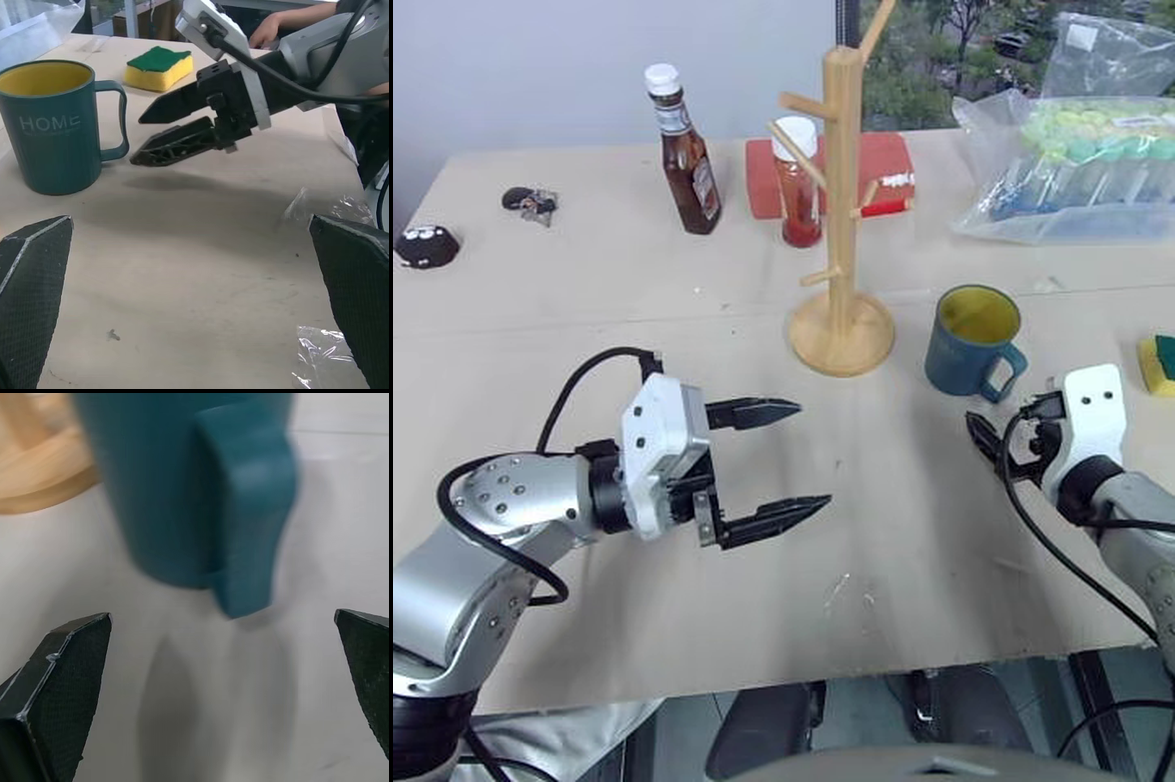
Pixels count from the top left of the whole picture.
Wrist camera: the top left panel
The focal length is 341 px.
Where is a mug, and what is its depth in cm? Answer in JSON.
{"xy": [57, 127], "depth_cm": 25.6}
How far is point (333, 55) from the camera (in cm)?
22.4
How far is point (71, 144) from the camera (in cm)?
27.1
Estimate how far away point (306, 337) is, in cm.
19.6
